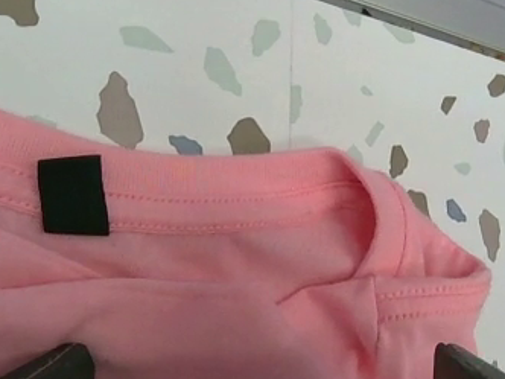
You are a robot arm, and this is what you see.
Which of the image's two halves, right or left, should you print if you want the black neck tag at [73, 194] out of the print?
Right
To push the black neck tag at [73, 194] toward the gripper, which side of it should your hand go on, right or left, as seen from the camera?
Left
